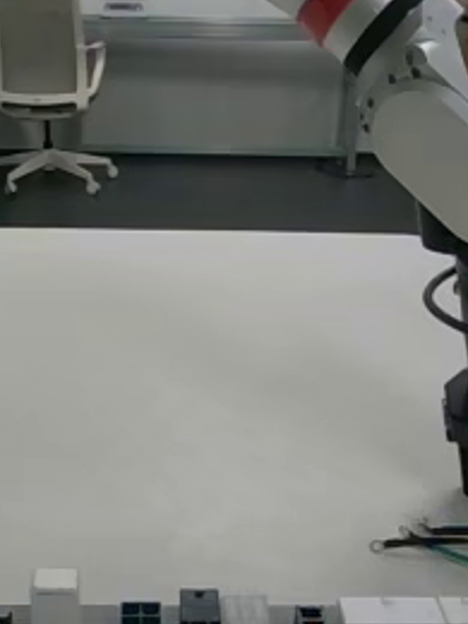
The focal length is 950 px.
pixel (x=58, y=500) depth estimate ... 0.63m
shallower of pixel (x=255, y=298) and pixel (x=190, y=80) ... Pixel (x=255, y=298)
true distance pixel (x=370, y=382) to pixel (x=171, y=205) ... 3.82m
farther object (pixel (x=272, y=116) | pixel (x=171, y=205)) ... Pixel (x=272, y=116)
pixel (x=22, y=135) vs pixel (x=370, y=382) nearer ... Pixel (x=370, y=382)
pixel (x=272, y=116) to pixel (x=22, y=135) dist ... 1.43m
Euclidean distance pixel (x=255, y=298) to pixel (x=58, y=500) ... 0.47m
